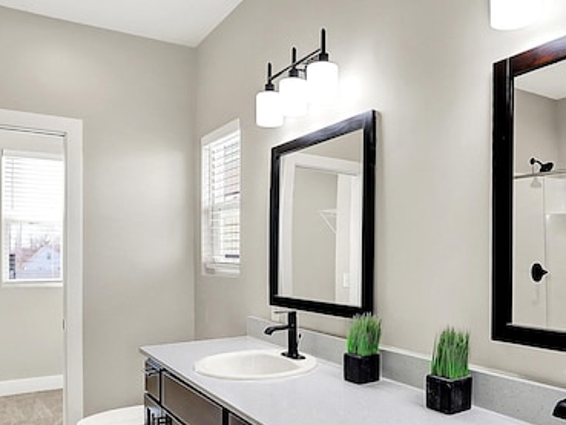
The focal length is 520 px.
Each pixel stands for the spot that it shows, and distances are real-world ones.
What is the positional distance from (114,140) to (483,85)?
8.50 ft

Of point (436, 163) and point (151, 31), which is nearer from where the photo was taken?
point (436, 163)

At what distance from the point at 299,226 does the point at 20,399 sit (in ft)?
12.7

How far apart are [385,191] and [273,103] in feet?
2.63

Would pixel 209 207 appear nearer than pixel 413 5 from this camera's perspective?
No

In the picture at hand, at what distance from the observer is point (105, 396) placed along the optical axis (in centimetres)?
335

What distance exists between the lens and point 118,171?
3.53 metres

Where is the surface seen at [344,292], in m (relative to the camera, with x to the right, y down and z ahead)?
(0.25, 0.33, 2.11)

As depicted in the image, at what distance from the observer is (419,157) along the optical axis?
1797 millimetres

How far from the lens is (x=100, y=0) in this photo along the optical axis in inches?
125

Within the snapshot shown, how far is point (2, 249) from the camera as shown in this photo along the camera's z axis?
16.6 ft

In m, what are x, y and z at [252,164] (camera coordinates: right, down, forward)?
(-0.16, -0.26, 2.97)

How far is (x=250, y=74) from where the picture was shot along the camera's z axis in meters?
3.01

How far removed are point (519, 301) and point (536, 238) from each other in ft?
0.59

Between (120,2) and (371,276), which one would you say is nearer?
(371,276)

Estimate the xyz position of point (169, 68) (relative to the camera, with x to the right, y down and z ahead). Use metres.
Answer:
(-0.77, -0.98, 3.77)

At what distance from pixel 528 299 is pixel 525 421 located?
324mm

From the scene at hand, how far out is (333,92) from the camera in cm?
221

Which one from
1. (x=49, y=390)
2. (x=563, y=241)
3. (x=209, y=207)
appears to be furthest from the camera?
(x=49, y=390)

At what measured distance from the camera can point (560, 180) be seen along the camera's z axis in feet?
4.36

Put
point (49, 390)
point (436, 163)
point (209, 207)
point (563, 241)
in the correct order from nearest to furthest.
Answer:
1. point (563, 241)
2. point (436, 163)
3. point (209, 207)
4. point (49, 390)

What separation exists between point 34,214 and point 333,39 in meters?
4.04

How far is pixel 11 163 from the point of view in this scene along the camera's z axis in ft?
17.1
